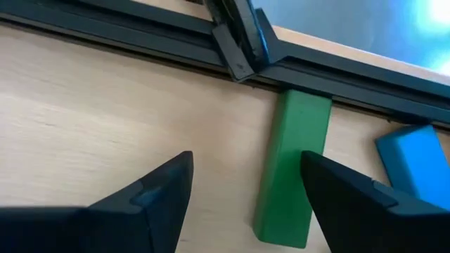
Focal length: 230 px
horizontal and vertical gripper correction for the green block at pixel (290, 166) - right 0.022 m, down 0.002 m
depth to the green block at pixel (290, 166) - 0.110 m
